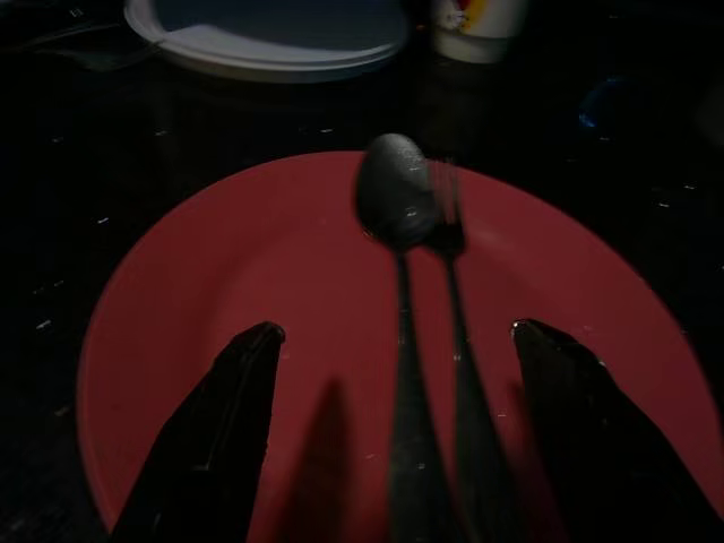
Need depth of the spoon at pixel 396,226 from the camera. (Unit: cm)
Its depth is about 19.1cm.

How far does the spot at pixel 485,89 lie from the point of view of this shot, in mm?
Maybe 331mm.

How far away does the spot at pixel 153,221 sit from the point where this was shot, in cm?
Its depth is about 19.0cm.

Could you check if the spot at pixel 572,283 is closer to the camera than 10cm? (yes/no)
no

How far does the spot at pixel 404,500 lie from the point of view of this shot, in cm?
It's about 11.6cm away.

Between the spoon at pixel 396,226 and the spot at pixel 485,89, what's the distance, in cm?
About 19.4cm.

